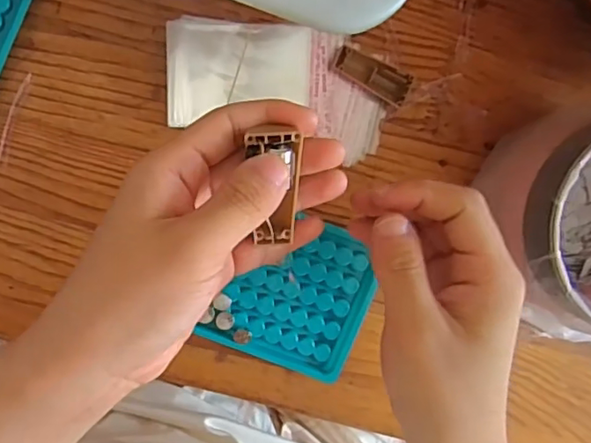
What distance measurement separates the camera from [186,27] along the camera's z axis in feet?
1.03

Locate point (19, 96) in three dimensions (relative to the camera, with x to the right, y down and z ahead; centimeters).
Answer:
(-16.4, -7.4, 30.9)

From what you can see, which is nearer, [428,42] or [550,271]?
[550,271]

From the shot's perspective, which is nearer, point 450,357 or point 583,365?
point 450,357

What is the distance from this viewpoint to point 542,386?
1.334 ft

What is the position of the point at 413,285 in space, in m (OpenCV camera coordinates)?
(0.044, 0.025, 0.230)

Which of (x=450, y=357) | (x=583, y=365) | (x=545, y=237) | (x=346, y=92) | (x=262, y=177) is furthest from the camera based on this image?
(x=583, y=365)

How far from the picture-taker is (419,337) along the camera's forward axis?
22.5 cm

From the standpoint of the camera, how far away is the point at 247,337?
354mm

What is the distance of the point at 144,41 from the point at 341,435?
0.29 m

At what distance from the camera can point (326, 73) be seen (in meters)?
0.34

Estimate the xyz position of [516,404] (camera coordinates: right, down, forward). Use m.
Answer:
(0.144, 0.122, 0.408)

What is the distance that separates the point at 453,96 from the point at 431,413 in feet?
0.68

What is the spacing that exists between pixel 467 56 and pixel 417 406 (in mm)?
223

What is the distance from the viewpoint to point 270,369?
36.7 centimetres

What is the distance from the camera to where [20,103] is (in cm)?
31.0

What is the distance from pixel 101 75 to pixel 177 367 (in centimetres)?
18.9

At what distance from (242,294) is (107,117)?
0.450ft

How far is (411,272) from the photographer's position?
0.759 feet

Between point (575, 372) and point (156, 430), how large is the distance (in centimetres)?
27.8

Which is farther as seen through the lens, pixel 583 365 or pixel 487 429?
pixel 583 365

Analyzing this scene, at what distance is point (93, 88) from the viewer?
319 millimetres

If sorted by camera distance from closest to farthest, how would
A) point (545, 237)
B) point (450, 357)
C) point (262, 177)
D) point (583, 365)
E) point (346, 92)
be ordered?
point (262, 177), point (450, 357), point (545, 237), point (346, 92), point (583, 365)
